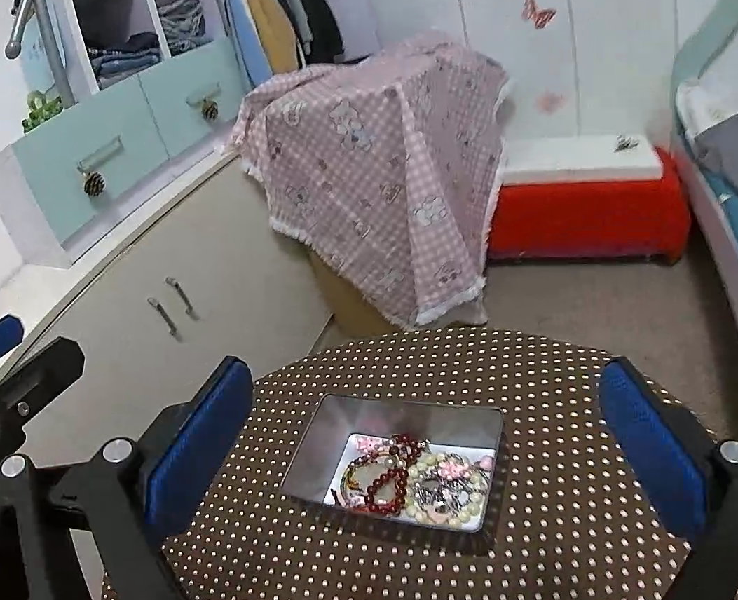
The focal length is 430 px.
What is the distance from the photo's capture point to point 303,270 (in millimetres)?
1363

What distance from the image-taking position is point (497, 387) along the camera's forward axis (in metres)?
0.375

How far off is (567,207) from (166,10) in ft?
4.507

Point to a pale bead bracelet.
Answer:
(447, 492)

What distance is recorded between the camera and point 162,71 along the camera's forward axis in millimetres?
893

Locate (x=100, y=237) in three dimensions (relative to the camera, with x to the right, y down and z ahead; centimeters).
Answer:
(-60.8, -11.6, 83.3)

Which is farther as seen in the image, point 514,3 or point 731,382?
point 514,3

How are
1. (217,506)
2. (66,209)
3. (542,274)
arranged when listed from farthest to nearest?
(542,274) > (66,209) > (217,506)

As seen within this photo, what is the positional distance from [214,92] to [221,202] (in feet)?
1.079

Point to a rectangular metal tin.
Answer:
[321, 429]

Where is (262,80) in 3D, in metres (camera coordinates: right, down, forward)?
(-0.332, -0.630, 1.137)

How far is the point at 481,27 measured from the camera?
128.8cm

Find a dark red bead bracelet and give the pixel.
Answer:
[387, 478]

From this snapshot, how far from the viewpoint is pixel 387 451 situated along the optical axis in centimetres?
35.4

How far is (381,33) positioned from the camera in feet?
4.681

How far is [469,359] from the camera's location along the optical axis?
0.412 meters

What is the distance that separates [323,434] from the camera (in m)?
0.340

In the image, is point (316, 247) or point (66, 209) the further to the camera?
point (316, 247)

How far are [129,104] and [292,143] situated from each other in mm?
443

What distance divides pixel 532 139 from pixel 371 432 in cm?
147.2
